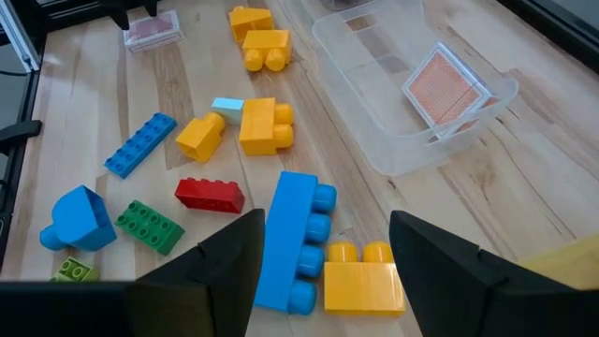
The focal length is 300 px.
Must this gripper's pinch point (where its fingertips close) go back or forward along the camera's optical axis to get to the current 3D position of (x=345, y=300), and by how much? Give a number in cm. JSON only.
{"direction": "forward", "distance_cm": 13.4}

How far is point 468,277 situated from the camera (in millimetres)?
64

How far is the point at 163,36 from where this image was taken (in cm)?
50.9

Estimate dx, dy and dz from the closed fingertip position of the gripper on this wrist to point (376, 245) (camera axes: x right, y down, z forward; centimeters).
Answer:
(5.8, 4.8, 15.9)

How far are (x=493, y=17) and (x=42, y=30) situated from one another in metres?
0.761

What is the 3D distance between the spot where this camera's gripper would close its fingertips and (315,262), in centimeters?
17.2

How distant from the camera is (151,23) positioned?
53.2 centimetres

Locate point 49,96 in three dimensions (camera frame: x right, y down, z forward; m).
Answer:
(-0.384, -0.112, 0.462)

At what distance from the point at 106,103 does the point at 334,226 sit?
1.239 ft

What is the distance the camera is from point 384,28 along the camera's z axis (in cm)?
46.3

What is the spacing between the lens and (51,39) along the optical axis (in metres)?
0.546

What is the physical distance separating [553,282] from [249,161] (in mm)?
320

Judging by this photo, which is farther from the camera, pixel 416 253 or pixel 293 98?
pixel 293 98

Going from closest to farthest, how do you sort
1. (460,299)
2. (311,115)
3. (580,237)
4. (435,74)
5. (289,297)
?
(460,299) → (289,297) → (580,237) → (435,74) → (311,115)

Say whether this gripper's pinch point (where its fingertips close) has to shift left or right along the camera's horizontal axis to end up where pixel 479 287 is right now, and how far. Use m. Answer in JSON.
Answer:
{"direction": "right", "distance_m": 0.026}

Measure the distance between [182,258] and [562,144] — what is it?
0.408 m

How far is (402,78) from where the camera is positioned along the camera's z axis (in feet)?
1.328

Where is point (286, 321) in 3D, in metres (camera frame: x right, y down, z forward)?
(-0.011, 0.133, 0.265)

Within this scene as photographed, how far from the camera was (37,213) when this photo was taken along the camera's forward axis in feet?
1.154

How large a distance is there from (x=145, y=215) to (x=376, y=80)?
0.325m

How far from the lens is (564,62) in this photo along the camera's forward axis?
1.275 ft

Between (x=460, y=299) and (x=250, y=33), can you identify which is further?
(x=250, y=33)

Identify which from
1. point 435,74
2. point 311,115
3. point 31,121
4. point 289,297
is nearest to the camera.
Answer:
point 289,297

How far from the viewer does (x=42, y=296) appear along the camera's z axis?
3.5cm

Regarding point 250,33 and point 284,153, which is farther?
point 250,33

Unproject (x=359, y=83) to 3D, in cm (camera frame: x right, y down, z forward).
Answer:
(8.1, -11.5, 40.7)

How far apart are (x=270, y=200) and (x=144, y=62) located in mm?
336
